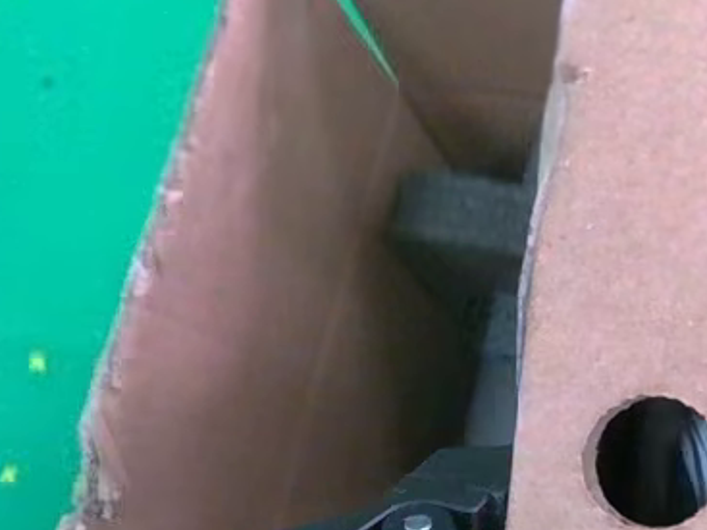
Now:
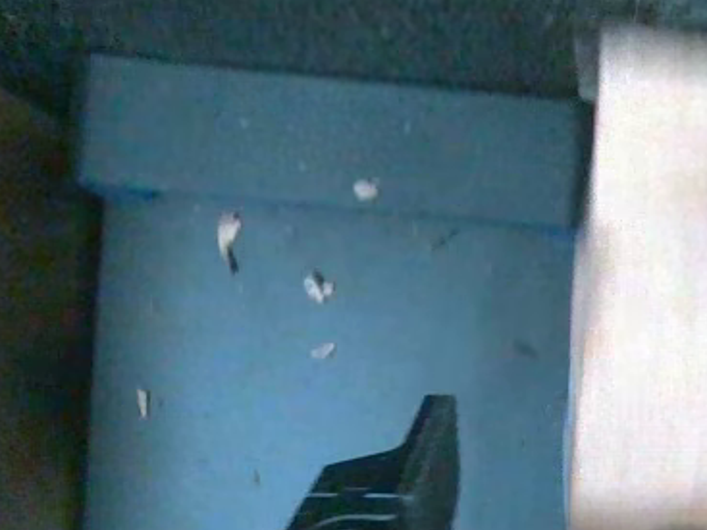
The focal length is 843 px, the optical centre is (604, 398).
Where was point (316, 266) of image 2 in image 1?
hidden
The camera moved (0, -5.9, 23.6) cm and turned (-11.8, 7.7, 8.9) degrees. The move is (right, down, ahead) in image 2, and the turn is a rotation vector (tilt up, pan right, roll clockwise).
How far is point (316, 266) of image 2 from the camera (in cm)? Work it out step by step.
Match in image 1: hidden, so can't triangulate
Estimated depth ~ 28.3 cm
